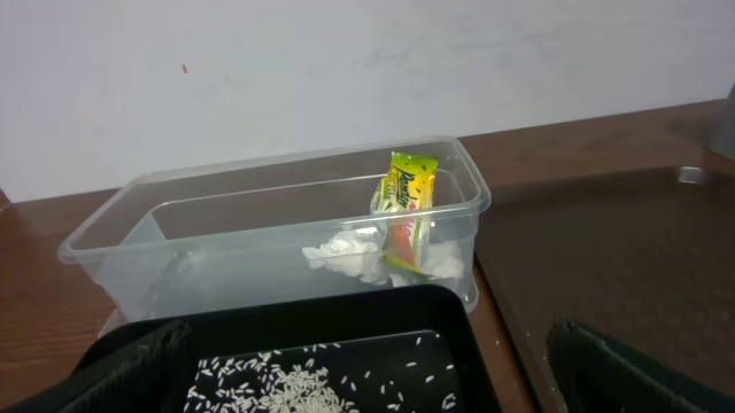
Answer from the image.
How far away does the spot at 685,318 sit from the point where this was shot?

27.5 cm

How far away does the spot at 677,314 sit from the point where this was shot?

27.9 cm

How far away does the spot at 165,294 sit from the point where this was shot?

28.7 cm

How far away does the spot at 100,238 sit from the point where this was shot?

30.2 cm

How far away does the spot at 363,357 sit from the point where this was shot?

27.8 cm

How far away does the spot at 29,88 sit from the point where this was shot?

53.1 cm

